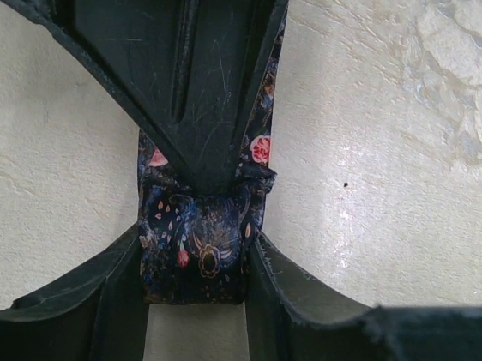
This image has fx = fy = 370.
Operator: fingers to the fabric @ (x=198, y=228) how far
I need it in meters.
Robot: 0.026m.
